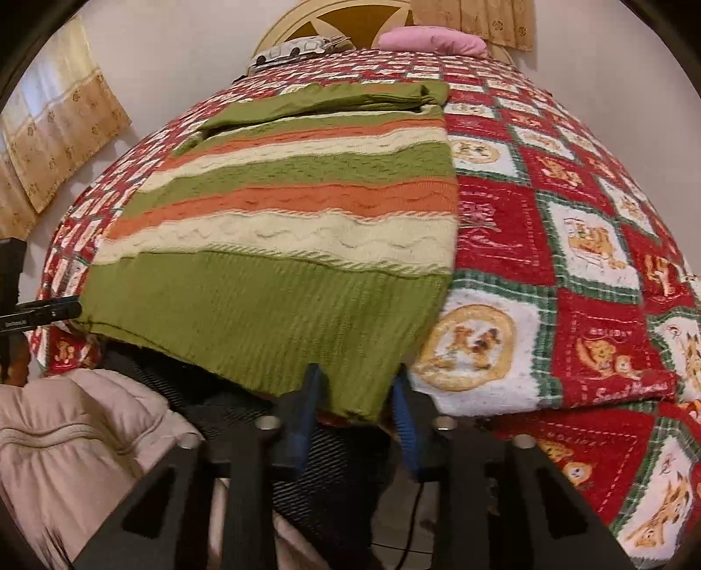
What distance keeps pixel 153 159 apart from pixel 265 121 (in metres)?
0.36

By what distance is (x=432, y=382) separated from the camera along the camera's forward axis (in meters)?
0.11

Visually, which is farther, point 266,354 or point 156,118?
point 156,118

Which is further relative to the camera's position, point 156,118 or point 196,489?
point 156,118

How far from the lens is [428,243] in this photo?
0.15 metres

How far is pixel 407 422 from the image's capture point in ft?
0.26

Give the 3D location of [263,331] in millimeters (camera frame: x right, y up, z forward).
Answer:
(-46, -15, 134)

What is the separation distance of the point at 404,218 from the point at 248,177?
0.16 meters

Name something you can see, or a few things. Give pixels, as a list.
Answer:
- pink pillow (432,42)

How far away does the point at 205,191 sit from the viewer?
0.769 ft

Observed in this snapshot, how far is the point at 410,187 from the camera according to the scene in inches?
7.09

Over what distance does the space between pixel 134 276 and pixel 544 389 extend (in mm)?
303

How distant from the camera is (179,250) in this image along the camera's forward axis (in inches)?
7.34

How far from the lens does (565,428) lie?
0.293ft

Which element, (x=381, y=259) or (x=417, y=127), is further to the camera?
(x=417, y=127)

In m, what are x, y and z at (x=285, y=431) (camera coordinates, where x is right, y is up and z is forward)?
(-0.020, -0.039, 0.073)

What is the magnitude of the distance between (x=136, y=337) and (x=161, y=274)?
0.180 feet

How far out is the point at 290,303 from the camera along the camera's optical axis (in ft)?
0.46
